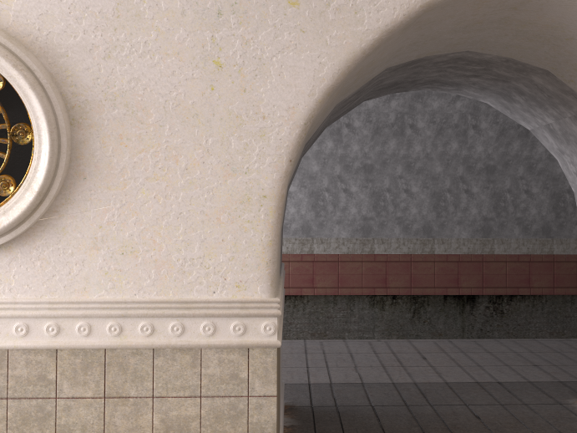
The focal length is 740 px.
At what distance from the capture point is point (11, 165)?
428 cm

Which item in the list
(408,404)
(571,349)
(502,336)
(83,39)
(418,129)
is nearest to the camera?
(83,39)

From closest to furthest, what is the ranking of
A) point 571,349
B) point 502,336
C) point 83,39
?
1. point 83,39
2. point 571,349
3. point 502,336

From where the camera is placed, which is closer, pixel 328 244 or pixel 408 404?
pixel 408 404

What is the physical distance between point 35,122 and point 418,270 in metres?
9.18

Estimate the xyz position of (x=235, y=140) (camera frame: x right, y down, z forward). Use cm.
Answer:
(-27, -39, 384)

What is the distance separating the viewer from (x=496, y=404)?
6.48 metres

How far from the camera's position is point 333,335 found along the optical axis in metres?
12.3

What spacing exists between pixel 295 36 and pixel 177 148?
838 mm

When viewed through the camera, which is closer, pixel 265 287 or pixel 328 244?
pixel 265 287

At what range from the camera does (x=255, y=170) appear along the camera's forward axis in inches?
153

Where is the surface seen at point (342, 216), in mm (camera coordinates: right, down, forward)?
(891, 5, 12108)

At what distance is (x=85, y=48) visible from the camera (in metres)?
3.66

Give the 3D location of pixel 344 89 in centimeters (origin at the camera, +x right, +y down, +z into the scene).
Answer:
(35, -80, 466)

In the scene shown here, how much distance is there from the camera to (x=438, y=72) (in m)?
6.08

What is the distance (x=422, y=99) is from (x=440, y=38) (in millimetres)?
6521

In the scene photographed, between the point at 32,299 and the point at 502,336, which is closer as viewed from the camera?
the point at 32,299

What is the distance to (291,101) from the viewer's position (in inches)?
148

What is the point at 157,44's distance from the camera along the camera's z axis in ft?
12.0

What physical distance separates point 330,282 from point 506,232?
9.98 ft

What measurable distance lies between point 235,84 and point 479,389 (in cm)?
450

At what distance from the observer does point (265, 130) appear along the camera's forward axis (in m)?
3.82

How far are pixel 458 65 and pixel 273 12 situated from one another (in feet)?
8.67
